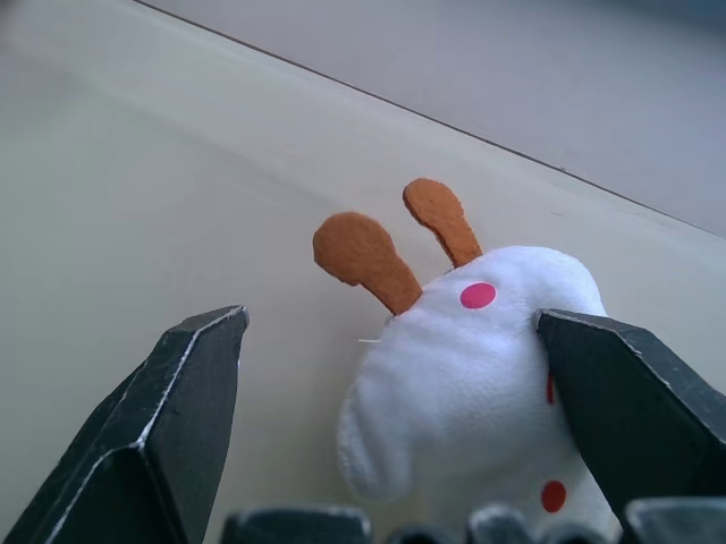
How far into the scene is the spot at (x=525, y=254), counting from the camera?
~10.8 centimetres
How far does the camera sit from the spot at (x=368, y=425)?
~9.0 centimetres
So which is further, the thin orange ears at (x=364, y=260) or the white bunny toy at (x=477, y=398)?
the thin orange ears
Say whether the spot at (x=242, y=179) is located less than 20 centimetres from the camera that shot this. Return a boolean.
true
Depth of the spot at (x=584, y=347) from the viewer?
~8.3 centimetres
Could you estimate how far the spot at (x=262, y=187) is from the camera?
~15.0 centimetres
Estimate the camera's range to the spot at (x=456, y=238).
~12.7 centimetres
